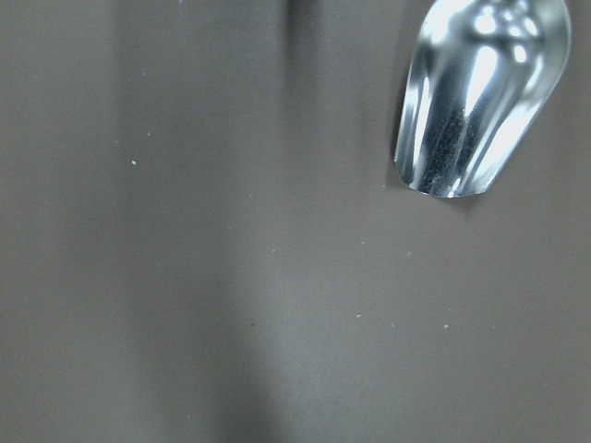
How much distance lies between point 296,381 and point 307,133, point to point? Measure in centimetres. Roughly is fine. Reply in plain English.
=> Measured in 3D, the distance from point 296,381 to point 307,133 is 19 cm.
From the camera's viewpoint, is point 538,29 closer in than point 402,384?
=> Yes.
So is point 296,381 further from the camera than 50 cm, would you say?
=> No.
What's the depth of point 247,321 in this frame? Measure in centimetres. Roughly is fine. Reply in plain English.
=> The distance from the camera to point 247,321 comes out to 32 cm.
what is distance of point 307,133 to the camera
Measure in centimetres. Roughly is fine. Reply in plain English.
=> The camera sees point 307,133 at a depth of 31 cm.
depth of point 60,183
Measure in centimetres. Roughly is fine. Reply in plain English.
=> In camera coordinates, point 60,183 has a depth of 31 cm.
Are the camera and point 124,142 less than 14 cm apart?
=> No.
